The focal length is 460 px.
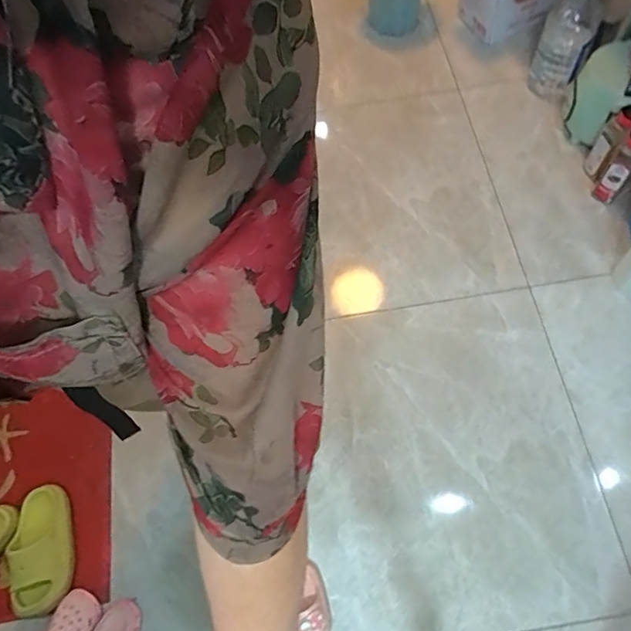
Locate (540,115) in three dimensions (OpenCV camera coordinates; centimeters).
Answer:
(70.7, -62.3, 144.3)

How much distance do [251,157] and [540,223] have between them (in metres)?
1.33

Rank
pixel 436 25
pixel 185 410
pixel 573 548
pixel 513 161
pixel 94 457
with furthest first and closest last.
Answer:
pixel 436 25
pixel 513 161
pixel 94 457
pixel 573 548
pixel 185 410

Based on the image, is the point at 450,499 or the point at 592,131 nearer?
the point at 450,499

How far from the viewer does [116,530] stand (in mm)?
1086

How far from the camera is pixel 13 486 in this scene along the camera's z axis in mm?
1141

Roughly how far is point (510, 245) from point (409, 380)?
0.50 m

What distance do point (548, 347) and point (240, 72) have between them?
1.18 meters

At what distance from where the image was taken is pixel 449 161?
1432mm

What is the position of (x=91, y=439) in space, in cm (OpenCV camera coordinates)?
(-55.4, 31.2, 117.6)

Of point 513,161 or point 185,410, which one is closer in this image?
point 185,410

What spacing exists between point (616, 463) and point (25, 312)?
116.0cm

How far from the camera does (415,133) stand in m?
1.52

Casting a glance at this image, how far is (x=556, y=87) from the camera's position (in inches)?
55.72

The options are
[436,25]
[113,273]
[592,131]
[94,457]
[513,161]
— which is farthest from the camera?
[436,25]

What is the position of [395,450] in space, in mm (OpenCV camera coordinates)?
(194, 330, 1088)

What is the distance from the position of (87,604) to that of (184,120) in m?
1.18

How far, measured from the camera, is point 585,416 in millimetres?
1049

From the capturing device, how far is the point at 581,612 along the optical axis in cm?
87.5

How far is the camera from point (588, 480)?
38.56 inches

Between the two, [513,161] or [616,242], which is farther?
[513,161]

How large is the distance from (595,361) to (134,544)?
118.8 centimetres

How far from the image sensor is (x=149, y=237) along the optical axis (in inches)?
7.68
